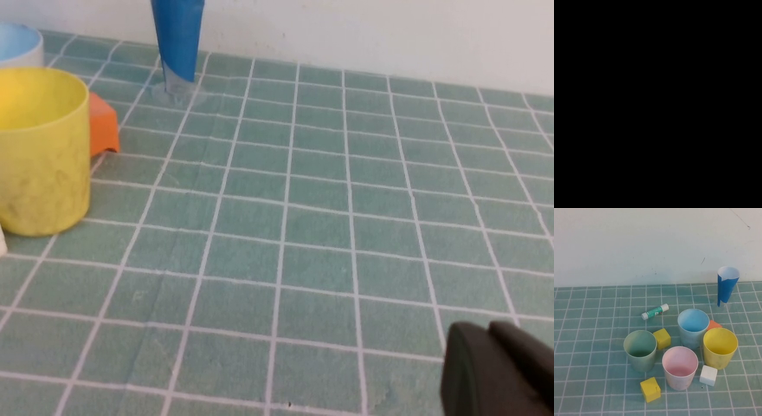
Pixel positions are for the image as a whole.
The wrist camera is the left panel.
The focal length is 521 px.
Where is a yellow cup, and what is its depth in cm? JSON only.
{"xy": [39, 152], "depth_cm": 29.5}
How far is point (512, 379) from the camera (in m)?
0.086
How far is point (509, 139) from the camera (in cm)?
49.6
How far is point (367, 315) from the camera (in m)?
0.321
